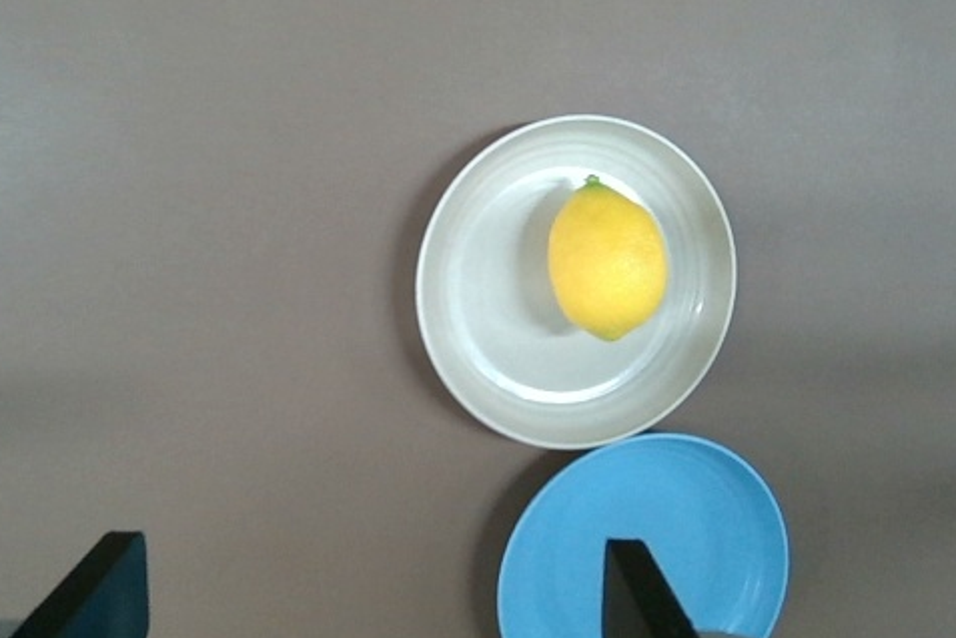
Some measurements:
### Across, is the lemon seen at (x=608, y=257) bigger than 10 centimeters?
no

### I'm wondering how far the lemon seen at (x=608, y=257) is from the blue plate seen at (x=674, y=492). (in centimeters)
around 18.9 centimeters

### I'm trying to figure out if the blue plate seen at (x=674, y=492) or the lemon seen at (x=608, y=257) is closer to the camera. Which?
the lemon

